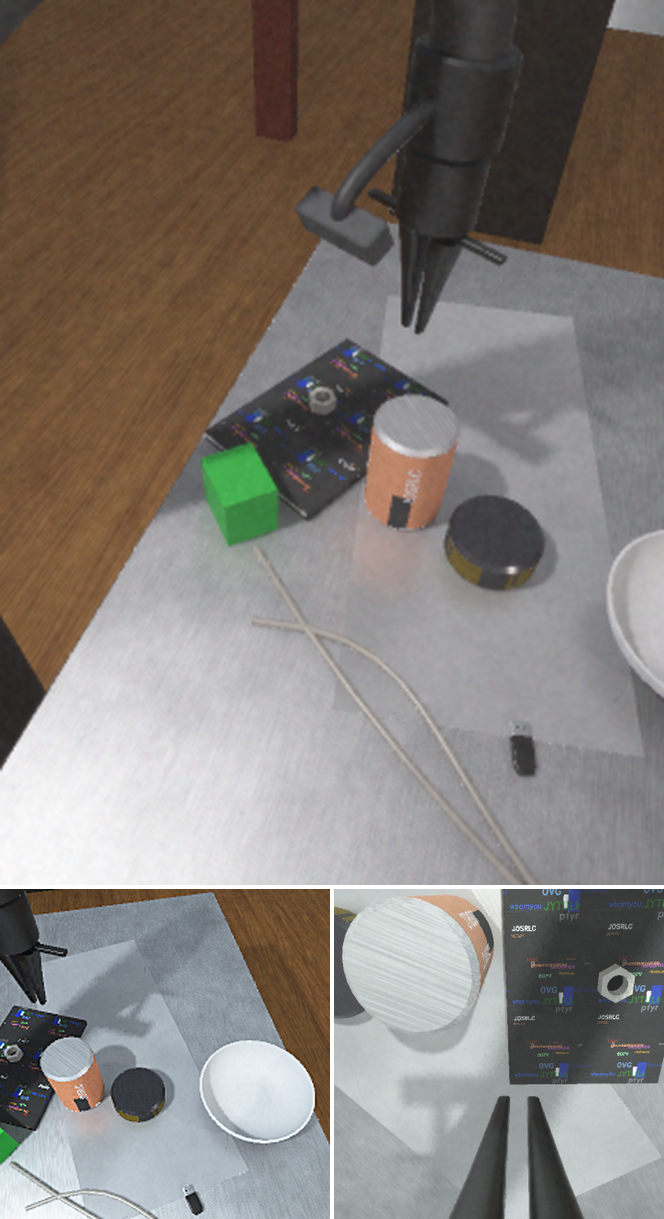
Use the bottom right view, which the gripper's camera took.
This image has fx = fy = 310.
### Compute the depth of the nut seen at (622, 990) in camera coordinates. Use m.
0.254m

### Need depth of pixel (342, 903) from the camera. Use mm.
255mm

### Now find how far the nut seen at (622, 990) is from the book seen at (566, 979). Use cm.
4.7cm

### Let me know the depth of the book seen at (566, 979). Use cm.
26.1cm

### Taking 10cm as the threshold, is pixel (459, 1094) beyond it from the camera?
yes

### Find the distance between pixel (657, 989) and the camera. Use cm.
25.9cm

